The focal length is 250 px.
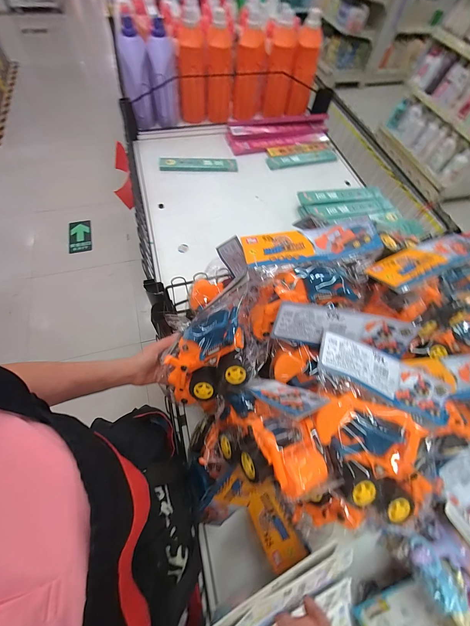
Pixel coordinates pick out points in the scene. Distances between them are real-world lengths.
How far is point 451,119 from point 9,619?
9.379 feet

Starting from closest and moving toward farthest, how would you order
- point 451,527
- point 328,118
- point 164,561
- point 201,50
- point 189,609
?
point 164,561 < point 189,609 < point 451,527 < point 201,50 < point 328,118

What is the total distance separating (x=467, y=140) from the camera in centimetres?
180.9

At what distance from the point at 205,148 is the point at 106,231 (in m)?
0.940

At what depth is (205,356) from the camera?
1.391 feet

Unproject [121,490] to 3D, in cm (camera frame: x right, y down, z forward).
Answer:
(-9.9, 15.3, 21.4)

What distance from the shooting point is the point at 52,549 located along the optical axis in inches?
6.25

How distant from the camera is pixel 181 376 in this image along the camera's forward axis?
43.8 cm

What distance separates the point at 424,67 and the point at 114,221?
2540 millimetres

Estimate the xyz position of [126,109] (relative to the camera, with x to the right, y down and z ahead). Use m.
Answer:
(-0.438, -0.816, 1.003)

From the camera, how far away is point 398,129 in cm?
216.7

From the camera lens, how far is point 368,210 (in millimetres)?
943

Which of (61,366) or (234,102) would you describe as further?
(234,102)

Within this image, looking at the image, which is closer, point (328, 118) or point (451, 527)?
point (451, 527)

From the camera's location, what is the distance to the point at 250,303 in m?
0.534

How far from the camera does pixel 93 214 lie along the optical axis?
1.658 meters

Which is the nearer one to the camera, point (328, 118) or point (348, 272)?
point (348, 272)

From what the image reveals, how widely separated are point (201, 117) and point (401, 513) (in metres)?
1.521

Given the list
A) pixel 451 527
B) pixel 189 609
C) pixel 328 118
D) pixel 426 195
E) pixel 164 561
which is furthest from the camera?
pixel 328 118

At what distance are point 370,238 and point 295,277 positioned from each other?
0.153 metres

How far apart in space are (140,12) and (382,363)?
1704 millimetres

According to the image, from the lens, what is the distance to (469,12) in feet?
5.427

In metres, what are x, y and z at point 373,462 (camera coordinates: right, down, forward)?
(0.199, 0.216, 0.369)
